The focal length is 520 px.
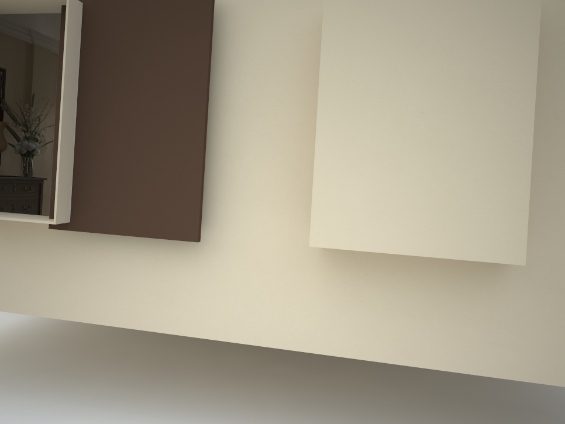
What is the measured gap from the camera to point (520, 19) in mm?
2444

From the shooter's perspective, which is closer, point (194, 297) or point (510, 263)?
point (510, 263)

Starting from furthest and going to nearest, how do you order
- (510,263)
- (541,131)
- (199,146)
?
1. (199,146)
2. (541,131)
3. (510,263)

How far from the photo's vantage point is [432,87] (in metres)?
2.55

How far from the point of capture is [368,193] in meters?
2.65

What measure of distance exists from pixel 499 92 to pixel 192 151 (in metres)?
1.68

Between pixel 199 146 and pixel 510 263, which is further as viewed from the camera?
pixel 199 146

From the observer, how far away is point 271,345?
309cm

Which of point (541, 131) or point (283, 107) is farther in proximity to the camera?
point (283, 107)

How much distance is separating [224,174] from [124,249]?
81 cm

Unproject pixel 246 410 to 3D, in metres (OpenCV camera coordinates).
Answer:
(-0.26, 1.45, 3.90)

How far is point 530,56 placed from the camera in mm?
2444

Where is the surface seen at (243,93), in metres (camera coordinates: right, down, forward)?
(-0.24, -0.71, 3.06)

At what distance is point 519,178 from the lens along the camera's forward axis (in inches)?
97.8

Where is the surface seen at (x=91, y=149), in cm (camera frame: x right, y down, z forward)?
(-117, -38, 315)

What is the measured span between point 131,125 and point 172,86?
1.15 ft

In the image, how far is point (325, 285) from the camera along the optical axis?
3002 millimetres

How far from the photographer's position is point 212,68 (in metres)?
3.09

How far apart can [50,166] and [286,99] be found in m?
4.17

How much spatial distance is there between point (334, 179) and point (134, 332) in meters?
3.70

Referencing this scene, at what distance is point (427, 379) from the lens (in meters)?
4.73

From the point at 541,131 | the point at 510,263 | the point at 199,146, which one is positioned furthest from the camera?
the point at 199,146

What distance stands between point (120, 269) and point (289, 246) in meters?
1.10
